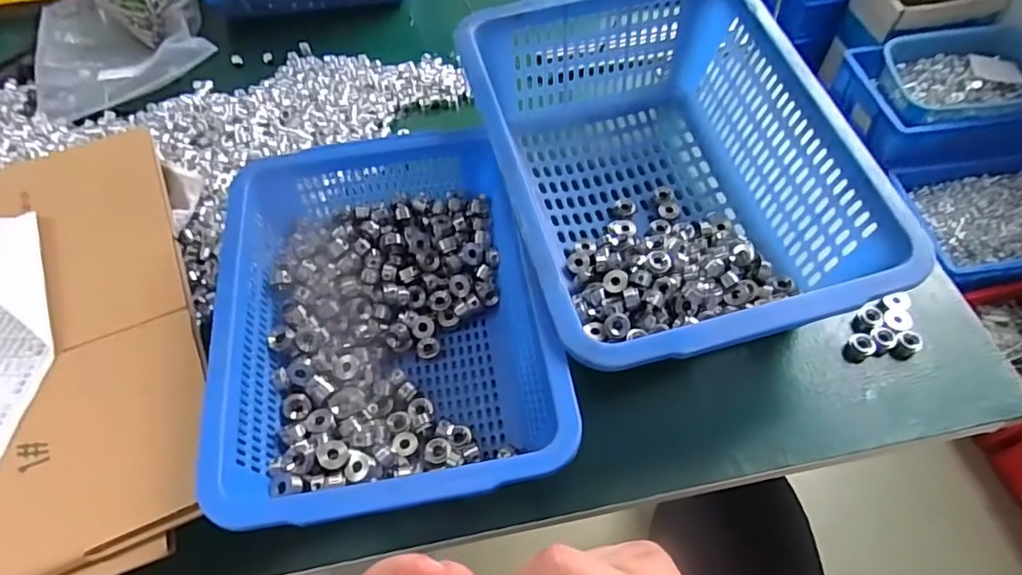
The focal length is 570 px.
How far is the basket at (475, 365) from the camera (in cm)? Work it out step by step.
Edge pixels: (389, 137), (389, 509)
Real size ≈ 28.7 cm
Size in the image = 509 - 137 = 372 px
Depth = focal length × real size / size in the image = 570 × 28.7 / 372 = 44.0 cm
